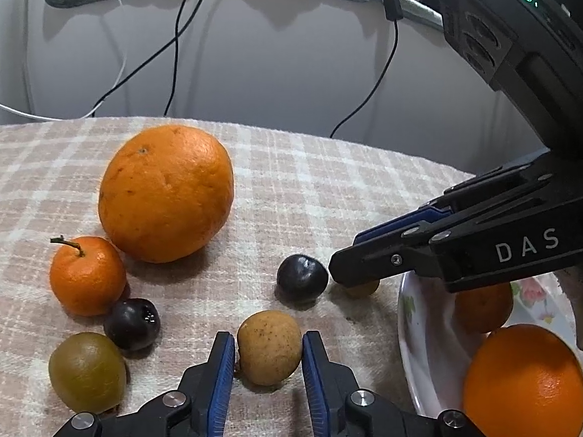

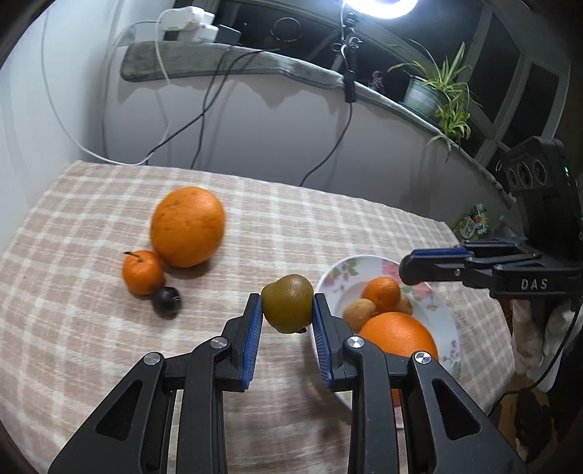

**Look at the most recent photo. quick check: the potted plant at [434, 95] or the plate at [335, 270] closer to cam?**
The plate

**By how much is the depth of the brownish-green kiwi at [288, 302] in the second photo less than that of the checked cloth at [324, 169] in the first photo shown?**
5.5 in

